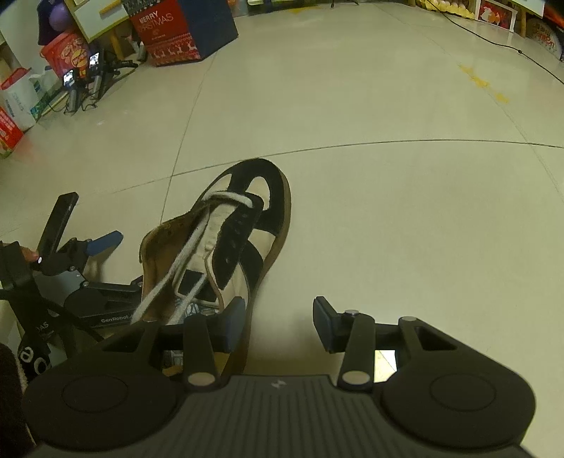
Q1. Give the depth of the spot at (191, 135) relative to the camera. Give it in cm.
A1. about 39.9 cm

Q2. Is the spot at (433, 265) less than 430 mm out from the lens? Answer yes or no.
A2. yes

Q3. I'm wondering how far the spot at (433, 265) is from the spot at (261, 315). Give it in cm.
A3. about 17.9 cm

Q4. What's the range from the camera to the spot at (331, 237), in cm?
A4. about 26.8 cm

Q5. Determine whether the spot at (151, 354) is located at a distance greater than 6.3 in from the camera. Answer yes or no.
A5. no

